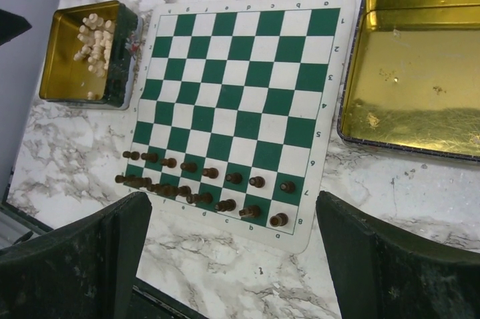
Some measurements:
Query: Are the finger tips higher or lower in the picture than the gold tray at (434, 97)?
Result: lower
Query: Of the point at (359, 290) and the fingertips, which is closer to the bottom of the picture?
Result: the point at (359, 290)
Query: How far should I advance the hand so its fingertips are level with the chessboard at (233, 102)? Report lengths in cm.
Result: around 25.1 cm
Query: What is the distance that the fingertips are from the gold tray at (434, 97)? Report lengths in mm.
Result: around 285 mm
